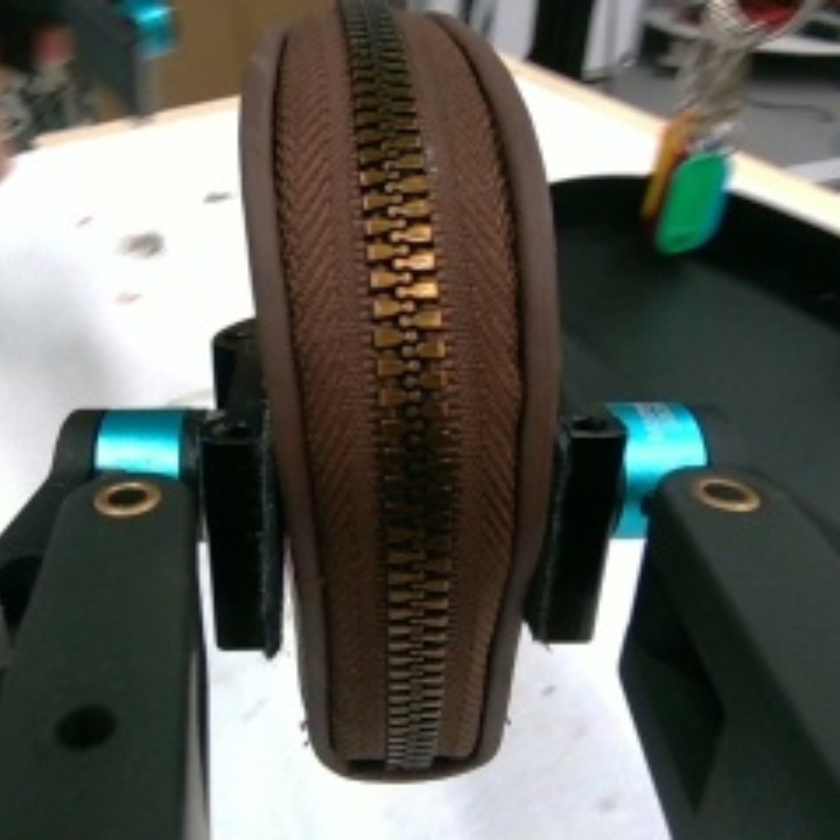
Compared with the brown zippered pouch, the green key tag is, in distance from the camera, farther.
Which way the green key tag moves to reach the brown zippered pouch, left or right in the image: left.
